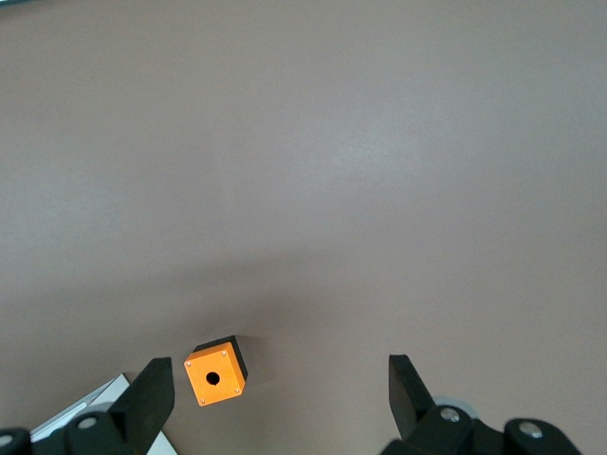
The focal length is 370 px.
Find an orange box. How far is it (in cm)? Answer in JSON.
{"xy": [215, 369], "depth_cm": 56.9}
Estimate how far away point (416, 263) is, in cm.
60.7
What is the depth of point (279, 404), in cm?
63.9
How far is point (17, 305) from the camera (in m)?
0.63
